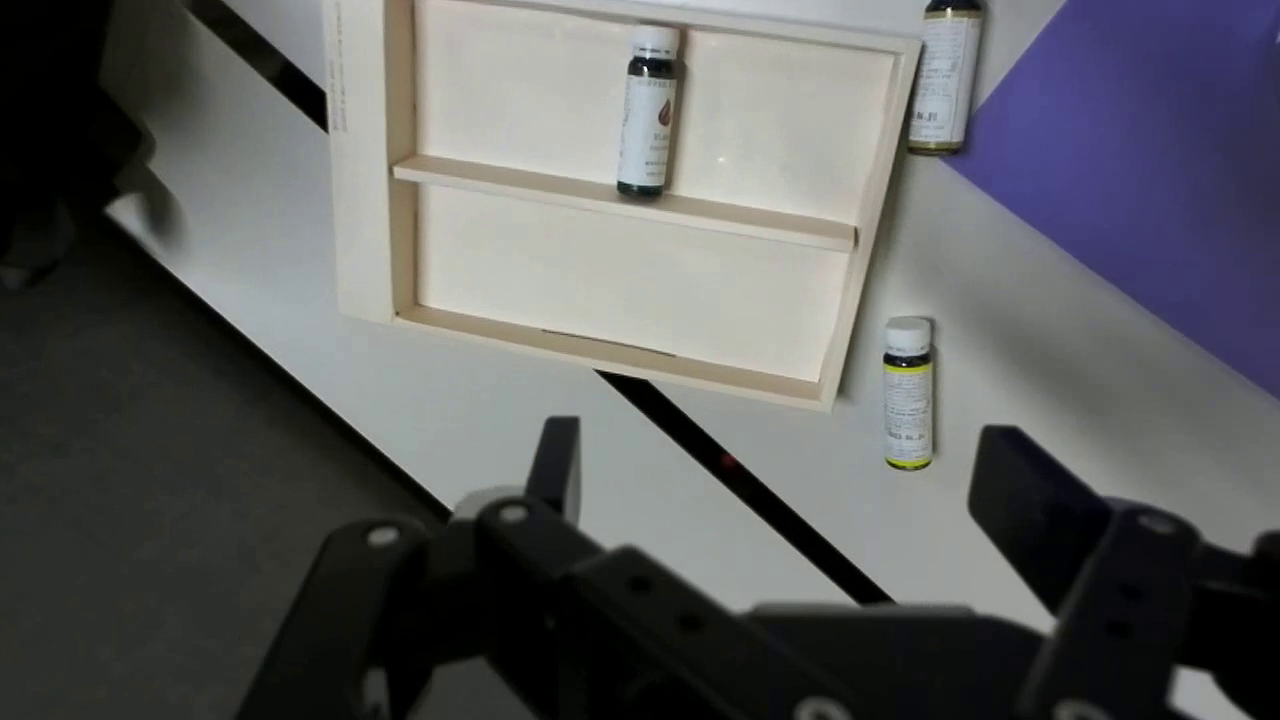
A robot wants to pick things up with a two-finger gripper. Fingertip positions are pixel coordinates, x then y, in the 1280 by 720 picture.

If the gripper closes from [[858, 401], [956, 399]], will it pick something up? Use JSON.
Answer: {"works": true}

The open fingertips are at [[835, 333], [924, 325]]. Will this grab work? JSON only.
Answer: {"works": false, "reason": "blocked"}

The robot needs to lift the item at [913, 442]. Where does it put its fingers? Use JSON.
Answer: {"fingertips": [[862, 390], [951, 387]]}

